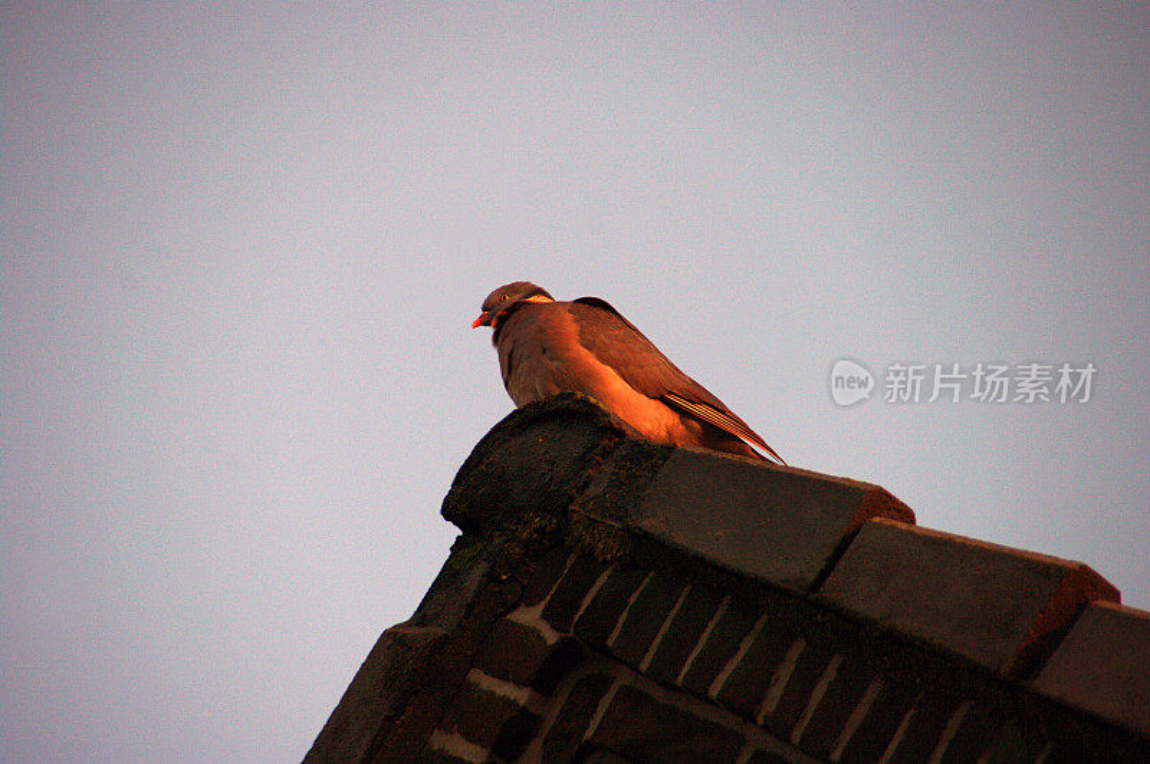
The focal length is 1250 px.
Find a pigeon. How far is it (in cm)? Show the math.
Position in the image: (607, 371)
Edges: (483, 305), (785, 463)
Apparent size = sqrt((785 - 483)^2 + (463 - 305)^2) = 341 px
Physical size ≈ 36.0 cm
Depth = focal length * physical size / apparent size = 1250 * 36.0 / 341 = 132.0 cm
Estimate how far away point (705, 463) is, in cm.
80.6
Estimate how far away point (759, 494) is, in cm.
77.3
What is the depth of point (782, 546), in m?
0.748
